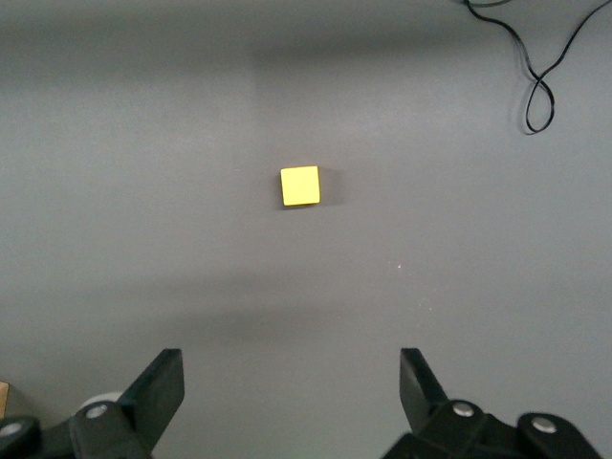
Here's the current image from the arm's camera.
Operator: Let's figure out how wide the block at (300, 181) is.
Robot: About 2.0 in.
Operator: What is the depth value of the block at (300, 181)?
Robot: About 20.2 in.
